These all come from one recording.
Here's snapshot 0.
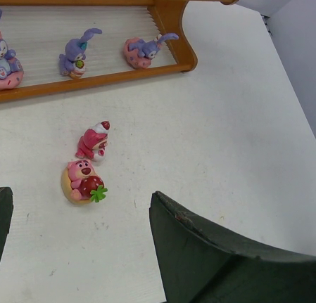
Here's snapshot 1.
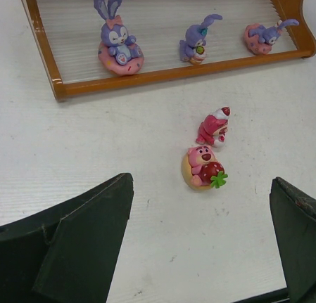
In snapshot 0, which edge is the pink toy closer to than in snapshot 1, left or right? Left.
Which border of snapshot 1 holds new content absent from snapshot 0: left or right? Left.
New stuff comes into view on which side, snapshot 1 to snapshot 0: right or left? Right.
